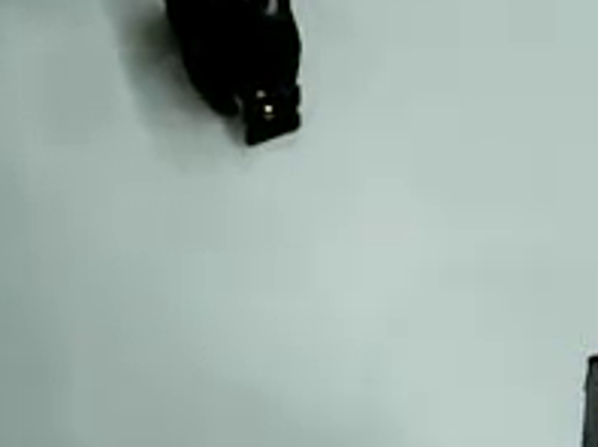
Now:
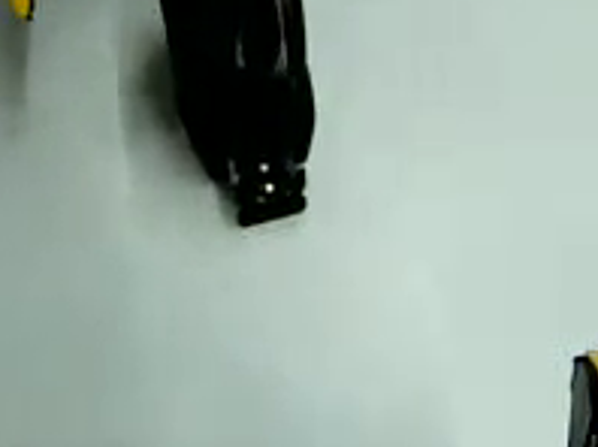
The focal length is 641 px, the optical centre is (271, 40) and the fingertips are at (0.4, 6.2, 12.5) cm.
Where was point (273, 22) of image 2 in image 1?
out of view
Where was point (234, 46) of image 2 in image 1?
out of view
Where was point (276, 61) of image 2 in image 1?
[268, 4]
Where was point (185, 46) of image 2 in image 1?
[183, 0]
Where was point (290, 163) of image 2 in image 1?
[284, 87]
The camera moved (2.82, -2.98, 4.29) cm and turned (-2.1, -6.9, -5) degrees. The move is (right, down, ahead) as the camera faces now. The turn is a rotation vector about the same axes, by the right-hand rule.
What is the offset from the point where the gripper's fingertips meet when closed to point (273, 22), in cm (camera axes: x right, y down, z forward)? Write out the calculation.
Match in image 1: out of view, so can't triangulate
Depth ≈ 20.1 cm
Right of the camera = (x - centre x) × depth / focal length = (273 - 271) × 20.1 / 641 = 0.1 cm
Down from the camera = (y - centre y) × depth / focal length = (22 - 40) × 20.1 / 641 = -0.6 cm
Offset = (right, down, depth) - fingertips = (0.1, -0.6, 20.1) - (0.4, 6.2, 12.5) = (-0.3, -6.8, 7.6) cm
Between the fingers? no
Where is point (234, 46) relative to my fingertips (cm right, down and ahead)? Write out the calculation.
Match in image 1: out of view, so can't triangulate
Depth ≈ 20.0 cm
Right of the camera = (x - centre x) × depth / focal length = (234 - 271) × 20.0 / 641 = -1.2 cm
Down from the camera = (y - centre y) × depth / focal length = (46 - 40) × 20.0 / 641 = 0.2 cm
Offset = (right, down, depth) - fingertips = (-1.2, 0.2, 20.0) - (0.4, 6.2, 12.5) = (-1.6, -6.0, 7.5) cm
Between the fingers? no
